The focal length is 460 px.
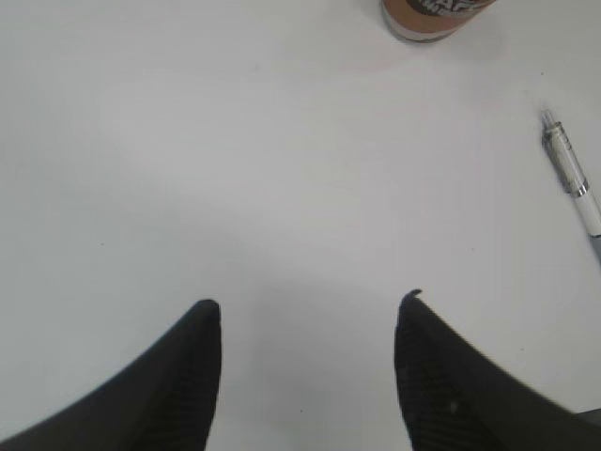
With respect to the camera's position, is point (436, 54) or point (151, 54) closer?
point (151, 54)

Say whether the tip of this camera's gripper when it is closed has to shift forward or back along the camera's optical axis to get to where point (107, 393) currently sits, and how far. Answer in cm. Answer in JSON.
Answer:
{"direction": "back", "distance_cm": 4.3}

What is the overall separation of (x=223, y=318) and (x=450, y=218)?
0.17 m

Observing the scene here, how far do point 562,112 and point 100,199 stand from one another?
31.4 cm

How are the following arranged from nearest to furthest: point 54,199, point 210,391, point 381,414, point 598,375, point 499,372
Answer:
1. point 499,372
2. point 210,391
3. point 54,199
4. point 381,414
5. point 598,375

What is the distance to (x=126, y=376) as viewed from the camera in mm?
82

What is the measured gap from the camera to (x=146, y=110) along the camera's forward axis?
286 mm

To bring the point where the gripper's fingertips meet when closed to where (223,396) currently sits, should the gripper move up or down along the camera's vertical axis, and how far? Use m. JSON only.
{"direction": "down", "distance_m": 0.087}

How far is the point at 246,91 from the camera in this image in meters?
0.29

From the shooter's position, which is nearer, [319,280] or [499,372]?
[499,372]

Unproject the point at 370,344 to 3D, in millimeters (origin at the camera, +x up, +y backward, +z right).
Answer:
(-90, -310, 46)

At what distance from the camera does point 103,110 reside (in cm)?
28.2

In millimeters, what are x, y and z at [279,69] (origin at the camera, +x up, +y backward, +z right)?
(90, -297, -14)

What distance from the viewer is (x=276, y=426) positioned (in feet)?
0.99

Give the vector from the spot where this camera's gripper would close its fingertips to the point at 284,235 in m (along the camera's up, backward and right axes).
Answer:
(0.015, -0.179, -0.013)

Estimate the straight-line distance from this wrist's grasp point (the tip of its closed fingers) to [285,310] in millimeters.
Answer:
184

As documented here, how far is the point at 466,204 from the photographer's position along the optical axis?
31.8 cm

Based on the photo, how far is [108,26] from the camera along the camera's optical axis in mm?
282

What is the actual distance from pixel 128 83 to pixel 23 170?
0.264 feet

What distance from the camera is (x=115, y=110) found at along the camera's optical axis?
283mm

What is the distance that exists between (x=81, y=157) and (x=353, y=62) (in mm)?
181

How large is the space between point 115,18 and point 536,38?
27.9 cm

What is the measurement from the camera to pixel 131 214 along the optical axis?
0.938 feet

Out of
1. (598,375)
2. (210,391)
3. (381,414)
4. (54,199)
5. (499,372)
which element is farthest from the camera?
(598,375)

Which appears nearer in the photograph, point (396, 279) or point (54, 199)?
point (54, 199)

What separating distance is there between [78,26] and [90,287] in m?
0.16

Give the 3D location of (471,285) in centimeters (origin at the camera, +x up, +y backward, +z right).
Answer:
(-5.2, -31.9, 11.8)
